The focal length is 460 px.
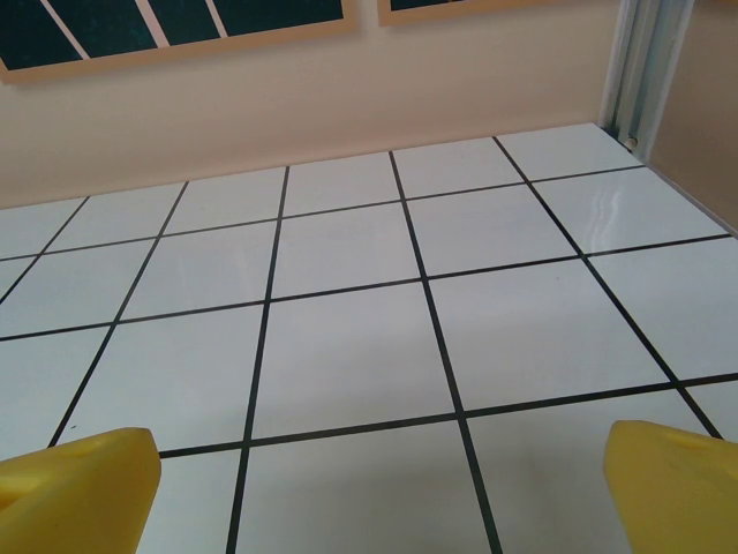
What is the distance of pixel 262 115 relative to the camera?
0.442 meters

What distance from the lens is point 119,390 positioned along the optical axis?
24.6 cm

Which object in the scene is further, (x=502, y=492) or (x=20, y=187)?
(x=20, y=187)

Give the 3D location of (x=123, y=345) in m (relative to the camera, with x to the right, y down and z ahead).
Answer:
(-0.148, 0.038, 0.273)

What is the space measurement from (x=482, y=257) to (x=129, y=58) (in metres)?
0.362

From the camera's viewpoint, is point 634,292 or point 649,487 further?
point 634,292

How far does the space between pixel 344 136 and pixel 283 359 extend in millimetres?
282

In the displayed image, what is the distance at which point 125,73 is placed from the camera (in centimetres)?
41.4

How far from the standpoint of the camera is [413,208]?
35.7cm

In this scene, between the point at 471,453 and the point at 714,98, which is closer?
the point at 471,453

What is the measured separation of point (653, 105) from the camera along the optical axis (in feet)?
1.358

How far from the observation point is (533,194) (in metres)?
0.352

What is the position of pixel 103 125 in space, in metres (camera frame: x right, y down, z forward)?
(-0.257, -0.152, 0.437)

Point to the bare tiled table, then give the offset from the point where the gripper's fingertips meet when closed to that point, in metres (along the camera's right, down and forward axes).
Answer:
(346, 346), offset (-0.014, 0.001, 0.158)

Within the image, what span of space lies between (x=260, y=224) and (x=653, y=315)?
10.93 inches

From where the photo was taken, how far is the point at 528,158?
398 mm

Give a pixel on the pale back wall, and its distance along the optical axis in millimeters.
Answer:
[288, 103], 437 millimeters

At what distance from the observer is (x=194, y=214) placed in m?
0.394

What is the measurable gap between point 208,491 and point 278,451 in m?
0.033
